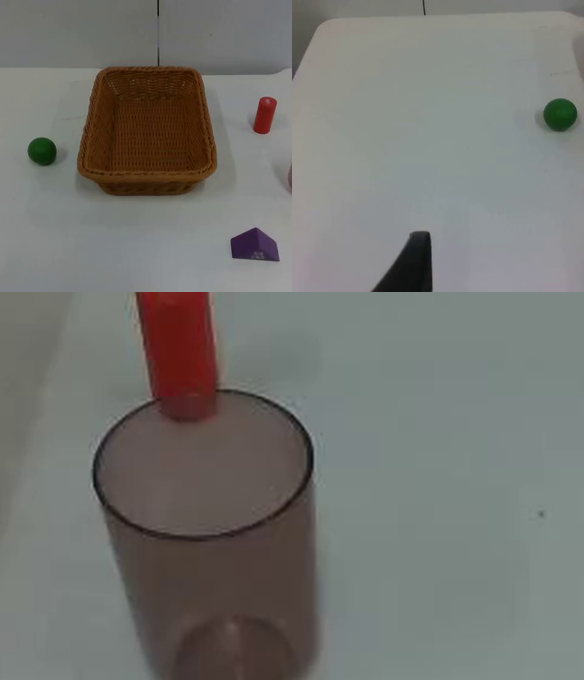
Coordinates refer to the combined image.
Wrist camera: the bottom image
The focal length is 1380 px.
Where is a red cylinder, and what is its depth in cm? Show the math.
Position in the image: (178, 338)
Edge pixels: (143, 344), (214, 334)
Span in the image = √((214 - 143)² + (344 - 334)²) = 72 px
Physical span ≈ 2.8 cm
Distance = focal length · physical span / span in the image = 1380 · 2.8 / 72 = 53.7 cm
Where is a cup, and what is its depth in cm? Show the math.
Position in the image: (205, 549)
Edge pixels: (117, 557), (317, 545)
Span in the image = √((317 - 117)² + (557 - 545)²) = 200 px
Physical span ≈ 6.4 cm
Distance = focal length · physical span / span in the image = 1380 · 6.4 / 200 = 44.2 cm
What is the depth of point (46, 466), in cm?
57.5
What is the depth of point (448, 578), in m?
0.529
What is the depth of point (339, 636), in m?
0.511
